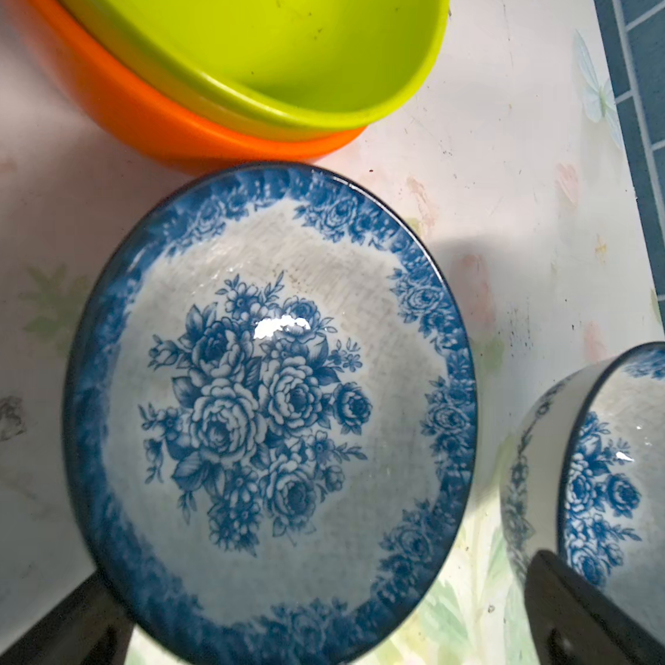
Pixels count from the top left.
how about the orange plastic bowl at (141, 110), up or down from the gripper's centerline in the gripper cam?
up
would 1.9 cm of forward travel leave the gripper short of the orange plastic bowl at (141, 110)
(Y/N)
Y
